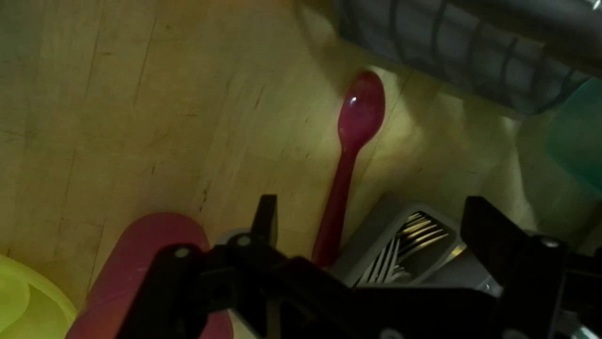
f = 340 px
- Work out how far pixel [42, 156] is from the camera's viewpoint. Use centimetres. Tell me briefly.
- The camera sees pixel [42, 156] at a depth of 19.4 cm.
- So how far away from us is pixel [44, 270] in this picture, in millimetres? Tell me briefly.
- The camera is separated from pixel [44, 270] by 225 mm.
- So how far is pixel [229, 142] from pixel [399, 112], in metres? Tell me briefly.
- The segment joining pixel [229, 142] and pixel [399, 112] has a length of 0.122 m.
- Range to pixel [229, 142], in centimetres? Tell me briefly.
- Seen from the camera, pixel [229, 142] lies at a depth of 22.2 cm.
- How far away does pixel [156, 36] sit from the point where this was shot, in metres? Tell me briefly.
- The camera sees pixel [156, 36] at a depth of 0.184 m.
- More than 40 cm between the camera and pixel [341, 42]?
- nope
